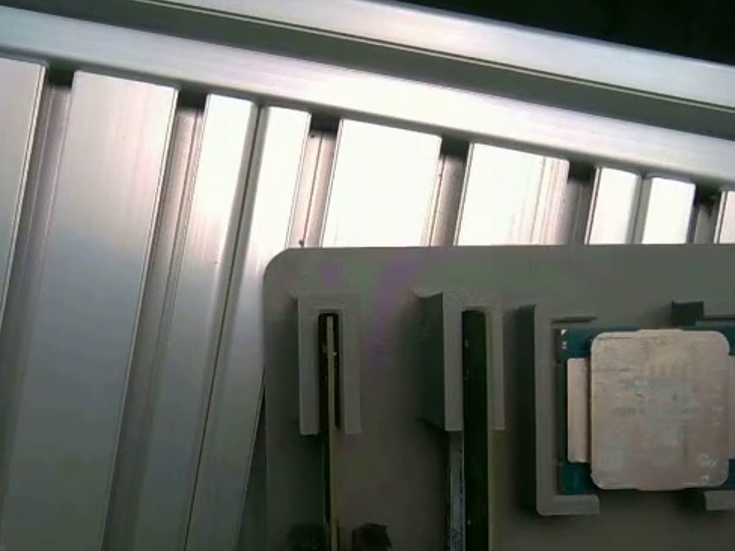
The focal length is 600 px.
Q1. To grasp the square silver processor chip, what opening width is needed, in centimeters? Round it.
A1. 4 centimetres

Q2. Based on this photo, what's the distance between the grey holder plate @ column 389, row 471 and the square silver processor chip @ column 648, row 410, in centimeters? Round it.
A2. Around 7 centimetres.

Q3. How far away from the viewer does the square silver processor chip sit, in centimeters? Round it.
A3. It's 16 centimetres away.

